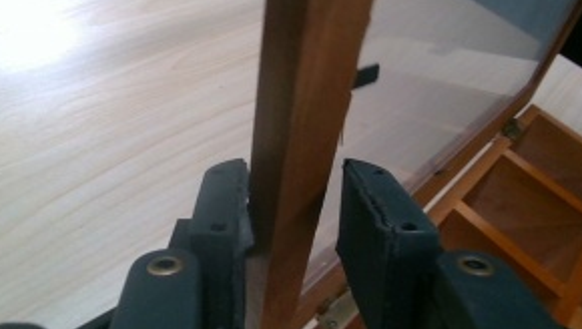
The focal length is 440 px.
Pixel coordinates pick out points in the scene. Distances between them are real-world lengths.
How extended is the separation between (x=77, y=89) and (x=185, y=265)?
0.23 m

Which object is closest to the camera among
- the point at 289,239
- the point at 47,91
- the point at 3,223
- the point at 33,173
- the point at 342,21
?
the point at 342,21

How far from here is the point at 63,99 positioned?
251 mm

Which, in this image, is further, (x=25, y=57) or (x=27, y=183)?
(x=25, y=57)

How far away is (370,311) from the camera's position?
0.265 ft

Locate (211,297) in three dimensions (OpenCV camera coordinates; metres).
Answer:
(-0.014, 0.023, 0.074)

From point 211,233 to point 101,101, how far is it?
0.722 ft

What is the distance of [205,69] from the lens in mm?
308

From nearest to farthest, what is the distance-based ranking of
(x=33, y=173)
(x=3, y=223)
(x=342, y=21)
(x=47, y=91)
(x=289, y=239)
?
(x=342, y=21) < (x=289, y=239) < (x=3, y=223) < (x=33, y=173) < (x=47, y=91)

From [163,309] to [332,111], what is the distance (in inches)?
1.62

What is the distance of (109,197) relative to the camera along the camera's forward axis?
0.22 meters

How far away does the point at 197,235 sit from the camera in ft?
0.24

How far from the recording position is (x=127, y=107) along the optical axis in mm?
262

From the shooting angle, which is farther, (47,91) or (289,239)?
(47,91)

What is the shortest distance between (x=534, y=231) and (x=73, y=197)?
25.2 cm

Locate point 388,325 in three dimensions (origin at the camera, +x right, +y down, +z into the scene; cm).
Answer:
(1.7, 2.8, 7.7)

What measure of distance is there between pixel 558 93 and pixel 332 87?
0.44m

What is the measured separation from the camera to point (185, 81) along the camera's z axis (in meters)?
0.29

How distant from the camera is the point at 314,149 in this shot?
78 millimetres

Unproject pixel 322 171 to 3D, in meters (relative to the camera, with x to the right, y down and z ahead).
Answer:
(0.006, 0.001, 0.084)

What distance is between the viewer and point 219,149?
26.3 cm

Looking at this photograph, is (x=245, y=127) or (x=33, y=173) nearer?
(x=33, y=173)

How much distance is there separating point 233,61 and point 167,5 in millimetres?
80
